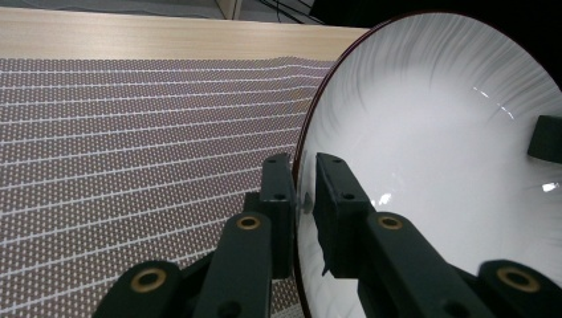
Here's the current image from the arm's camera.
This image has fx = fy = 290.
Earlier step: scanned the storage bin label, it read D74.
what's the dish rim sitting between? the two gripper fingers
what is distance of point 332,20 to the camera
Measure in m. 1.360
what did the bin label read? The bin label read D74.
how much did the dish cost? Can't tell the price from a photo.
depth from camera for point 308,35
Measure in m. 0.290
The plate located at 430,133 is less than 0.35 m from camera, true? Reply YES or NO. YES
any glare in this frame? yes, small bright reflections on the glossy dish
